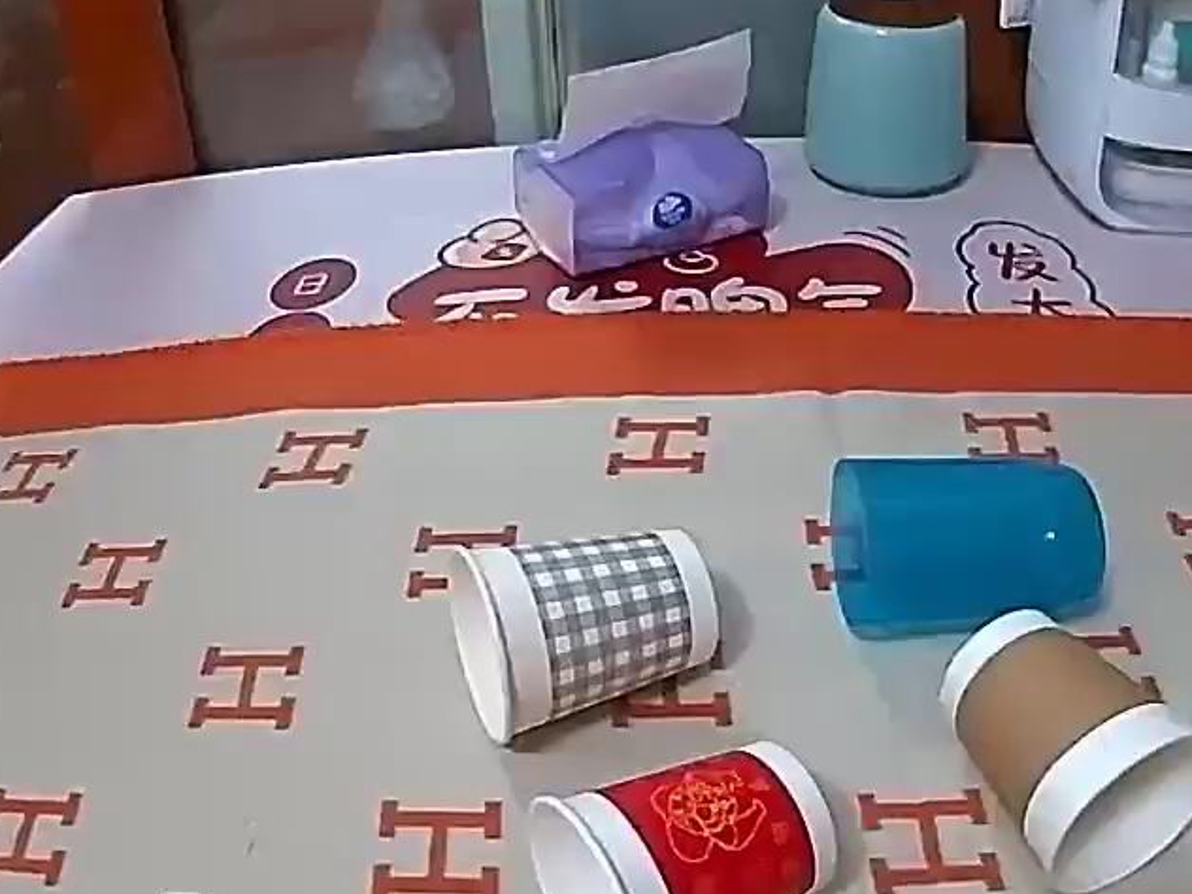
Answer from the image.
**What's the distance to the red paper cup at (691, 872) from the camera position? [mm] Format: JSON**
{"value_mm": 323}

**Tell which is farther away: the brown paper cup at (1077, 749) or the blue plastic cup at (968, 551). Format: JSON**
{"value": "blue plastic cup"}

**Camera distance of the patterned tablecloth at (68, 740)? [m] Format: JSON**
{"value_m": 0.424}

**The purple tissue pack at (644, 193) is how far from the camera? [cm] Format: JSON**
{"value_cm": 66.2}

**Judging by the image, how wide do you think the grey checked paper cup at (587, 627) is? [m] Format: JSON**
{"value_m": 0.059}

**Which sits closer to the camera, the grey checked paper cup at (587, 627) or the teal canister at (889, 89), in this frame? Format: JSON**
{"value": "grey checked paper cup"}

